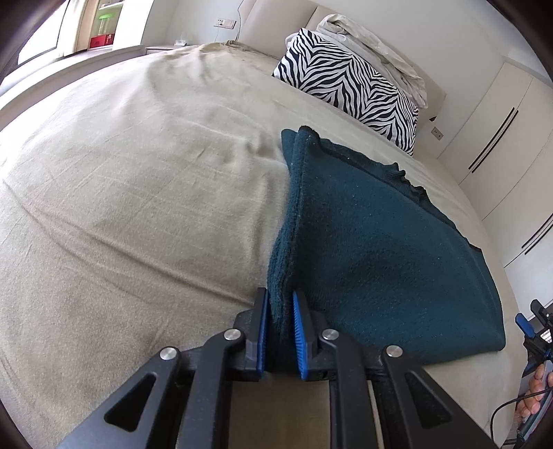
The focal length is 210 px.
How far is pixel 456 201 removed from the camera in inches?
21.75

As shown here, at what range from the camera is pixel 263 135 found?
0.219 meters

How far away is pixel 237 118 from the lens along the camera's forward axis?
0.737 ft

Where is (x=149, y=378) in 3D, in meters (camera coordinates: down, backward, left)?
(0.047, -0.050, 0.043)

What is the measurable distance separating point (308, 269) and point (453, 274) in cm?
21.3

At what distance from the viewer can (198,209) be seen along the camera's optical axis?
12.5cm

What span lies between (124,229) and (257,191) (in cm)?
9.8

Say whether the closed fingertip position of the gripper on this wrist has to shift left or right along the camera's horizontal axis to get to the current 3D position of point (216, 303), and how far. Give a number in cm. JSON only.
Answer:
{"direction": "left", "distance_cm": 2.9}

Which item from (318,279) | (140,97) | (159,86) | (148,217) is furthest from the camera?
(159,86)

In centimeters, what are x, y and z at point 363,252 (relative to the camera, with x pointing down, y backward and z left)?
(1.1, -15.2, -6.6)

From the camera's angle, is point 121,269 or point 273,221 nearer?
point 121,269

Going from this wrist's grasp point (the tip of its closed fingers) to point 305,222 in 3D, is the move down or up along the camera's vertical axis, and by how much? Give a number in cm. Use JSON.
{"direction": "up", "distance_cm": 4.6}

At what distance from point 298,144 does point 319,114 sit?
10.45 inches

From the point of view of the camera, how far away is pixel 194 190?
0.132 m

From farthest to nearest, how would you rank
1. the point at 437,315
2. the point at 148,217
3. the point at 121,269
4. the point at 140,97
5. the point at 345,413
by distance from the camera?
the point at 140,97 → the point at 437,315 → the point at 148,217 → the point at 121,269 → the point at 345,413

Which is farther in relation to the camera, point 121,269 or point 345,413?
point 121,269

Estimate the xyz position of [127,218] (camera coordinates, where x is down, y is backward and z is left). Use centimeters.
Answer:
(-1.2, -9.9, 8.5)

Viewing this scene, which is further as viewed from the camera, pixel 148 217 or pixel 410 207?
pixel 410 207

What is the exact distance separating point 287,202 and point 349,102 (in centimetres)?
64.0

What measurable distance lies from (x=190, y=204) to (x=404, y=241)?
190mm

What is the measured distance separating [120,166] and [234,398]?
0.160 m

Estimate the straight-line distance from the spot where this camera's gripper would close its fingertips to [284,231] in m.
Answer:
0.040

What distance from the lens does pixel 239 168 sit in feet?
0.538

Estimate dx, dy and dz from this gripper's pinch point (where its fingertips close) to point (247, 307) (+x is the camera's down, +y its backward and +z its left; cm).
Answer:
(0.1, 2.6, 1.5)

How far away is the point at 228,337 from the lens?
2.90 inches

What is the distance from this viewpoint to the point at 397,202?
0.221m

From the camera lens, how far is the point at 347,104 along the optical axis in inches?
22.69
